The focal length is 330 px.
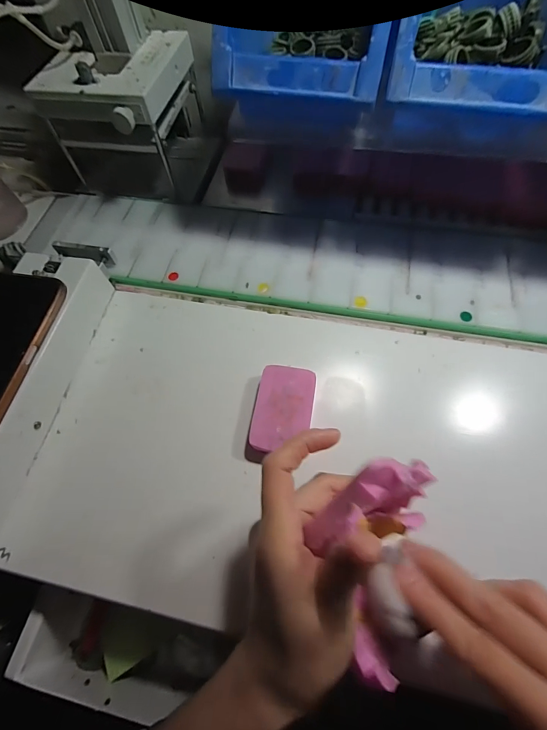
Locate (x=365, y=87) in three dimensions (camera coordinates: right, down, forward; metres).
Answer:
(0.064, -0.194, 0.234)

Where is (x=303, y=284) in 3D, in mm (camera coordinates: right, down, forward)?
(30, -80, 333)

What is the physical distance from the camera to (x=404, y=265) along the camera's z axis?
1.106 feet

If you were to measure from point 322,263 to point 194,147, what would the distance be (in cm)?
25.4

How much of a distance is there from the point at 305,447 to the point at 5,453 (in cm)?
23.1

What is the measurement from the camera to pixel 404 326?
1.046 ft

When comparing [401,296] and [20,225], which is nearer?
[401,296]

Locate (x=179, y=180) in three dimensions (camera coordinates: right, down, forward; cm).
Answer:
(-11.3, -22.1, 40.2)

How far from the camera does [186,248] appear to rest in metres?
0.362

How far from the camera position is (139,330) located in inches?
12.96

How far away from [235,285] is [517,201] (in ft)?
1.037

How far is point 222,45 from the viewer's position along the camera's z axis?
0.240 meters

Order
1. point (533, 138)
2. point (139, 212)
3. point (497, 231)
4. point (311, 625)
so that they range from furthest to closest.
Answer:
point (139, 212) > point (497, 231) > point (533, 138) > point (311, 625)

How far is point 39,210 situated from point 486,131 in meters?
0.495

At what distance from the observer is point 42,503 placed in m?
0.269

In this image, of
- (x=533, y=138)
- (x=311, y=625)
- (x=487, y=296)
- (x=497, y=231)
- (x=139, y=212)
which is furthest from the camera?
(x=139, y=212)

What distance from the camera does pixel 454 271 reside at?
0.330 metres

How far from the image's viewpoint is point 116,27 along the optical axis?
32.3 cm

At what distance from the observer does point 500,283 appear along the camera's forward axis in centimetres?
32.2

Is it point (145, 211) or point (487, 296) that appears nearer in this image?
point (487, 296)

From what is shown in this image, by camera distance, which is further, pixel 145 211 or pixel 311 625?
pixel 145 211

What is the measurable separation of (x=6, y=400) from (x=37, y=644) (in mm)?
198

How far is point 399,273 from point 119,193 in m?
0.344
